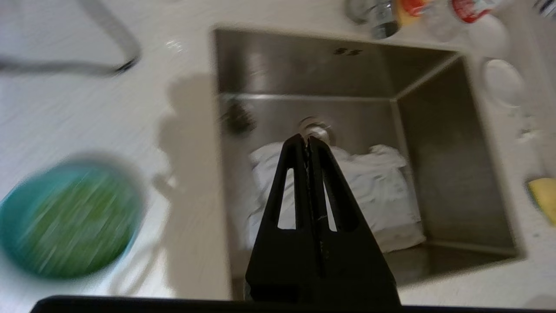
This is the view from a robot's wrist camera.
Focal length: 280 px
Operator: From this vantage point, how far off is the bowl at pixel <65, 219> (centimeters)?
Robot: around 30.1 cm
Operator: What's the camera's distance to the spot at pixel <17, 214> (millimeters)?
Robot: around 287 mm
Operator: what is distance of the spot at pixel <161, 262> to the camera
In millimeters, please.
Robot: around 321 mm
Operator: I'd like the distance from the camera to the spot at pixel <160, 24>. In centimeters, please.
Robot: around 39.3 cm
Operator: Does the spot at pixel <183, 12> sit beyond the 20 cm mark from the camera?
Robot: yes
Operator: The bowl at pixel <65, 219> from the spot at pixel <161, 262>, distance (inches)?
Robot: around 4.4 in
